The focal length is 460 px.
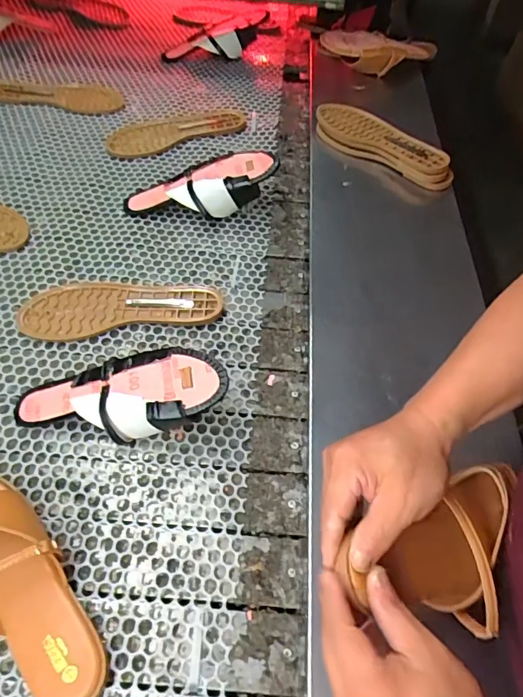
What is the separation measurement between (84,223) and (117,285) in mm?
152

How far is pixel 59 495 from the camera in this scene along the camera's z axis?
0.478 m

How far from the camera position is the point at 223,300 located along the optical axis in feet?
2.068

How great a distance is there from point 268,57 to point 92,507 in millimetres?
1027

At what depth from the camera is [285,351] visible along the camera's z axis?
0.594 m

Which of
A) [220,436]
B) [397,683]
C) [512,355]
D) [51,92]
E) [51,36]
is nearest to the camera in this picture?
[397,683]

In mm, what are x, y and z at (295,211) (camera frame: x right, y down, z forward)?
(55, -223, 743)

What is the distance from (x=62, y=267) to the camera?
2.146 ft

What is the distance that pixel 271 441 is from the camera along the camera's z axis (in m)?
0.522

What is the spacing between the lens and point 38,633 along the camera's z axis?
39.7 centimetres

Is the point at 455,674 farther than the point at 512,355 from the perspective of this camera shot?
No

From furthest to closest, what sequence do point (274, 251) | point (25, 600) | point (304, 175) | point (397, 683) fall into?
point (304, 175), point (274, 251), point (25, 600), point (397, 683)

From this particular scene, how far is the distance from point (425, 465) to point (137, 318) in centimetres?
41.7

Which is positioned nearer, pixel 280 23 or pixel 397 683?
pixel 397 683

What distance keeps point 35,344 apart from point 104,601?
0.318 m

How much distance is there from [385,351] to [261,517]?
0.261 metres

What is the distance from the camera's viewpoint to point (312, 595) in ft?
1.432

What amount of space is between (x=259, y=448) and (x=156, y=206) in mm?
426

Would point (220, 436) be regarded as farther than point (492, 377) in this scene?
Yes

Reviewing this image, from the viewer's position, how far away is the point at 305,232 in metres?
0.717

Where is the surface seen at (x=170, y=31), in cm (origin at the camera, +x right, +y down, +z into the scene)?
(-21.8, -76.1, 109.4)

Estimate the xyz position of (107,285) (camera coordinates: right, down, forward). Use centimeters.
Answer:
(-21.4, -8.7, 63.3)

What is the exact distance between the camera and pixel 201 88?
0.953 meters
